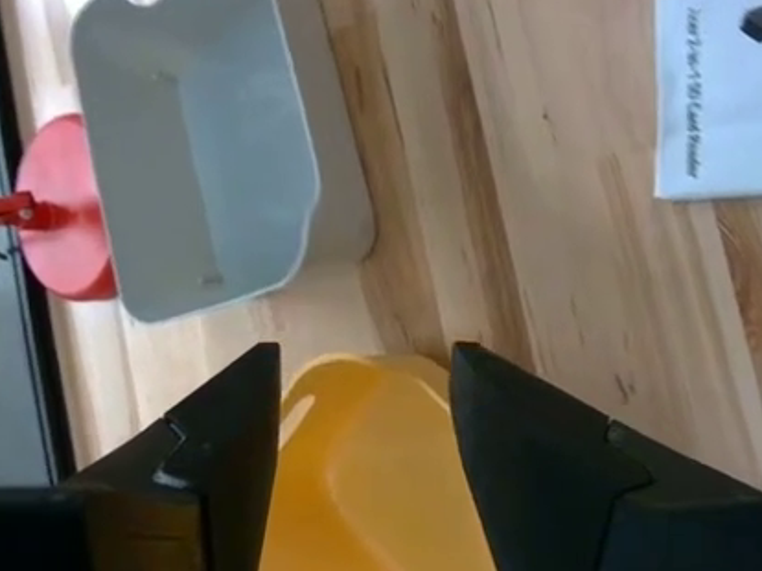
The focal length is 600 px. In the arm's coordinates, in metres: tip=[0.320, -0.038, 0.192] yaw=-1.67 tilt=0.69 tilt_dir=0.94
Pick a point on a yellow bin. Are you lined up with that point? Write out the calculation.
Yellow bin: at (374, 533)
Spot straight below the gripper: (601, 303)
Error right in the image: about -0.121 m
Error up in the image: about -0.139 m
Image right, in the arm's axes = (cos(yaw), sin(yaw)) = (cos(-1.67), sin(-1.67)) = (-0.099, -0.995)
Image up, in the arm's axes = (-sin(yaw), cos(yaw)) = (0.995, -0.099)
Move = error right * image right + error up * image up = -0.121 * (-0.099, -0.995) + (-0.139) * (0.995, -0.099) = (-0.126, 0.134) m
New position = tip + move = (0.320, -0.038) + (-0.126, 0.134) = (0.194, 0.096) m
Distance to move = sqrt((-0.126)^2 + 0.134^2) = 0.184 m
Lined up (within 0.02 m)? 0.184 >= 0.02, so no
